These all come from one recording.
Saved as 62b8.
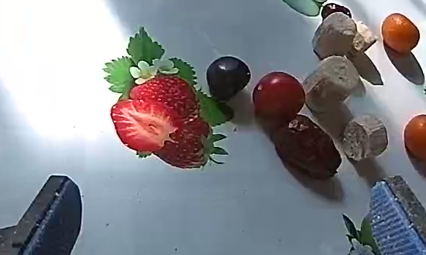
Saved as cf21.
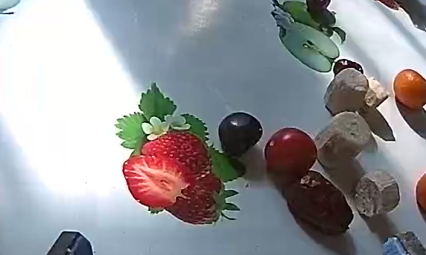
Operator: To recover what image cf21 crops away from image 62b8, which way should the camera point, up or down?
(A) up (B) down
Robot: B
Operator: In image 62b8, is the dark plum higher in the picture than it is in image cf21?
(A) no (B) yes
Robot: B
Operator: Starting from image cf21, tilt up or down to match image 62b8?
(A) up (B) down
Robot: B
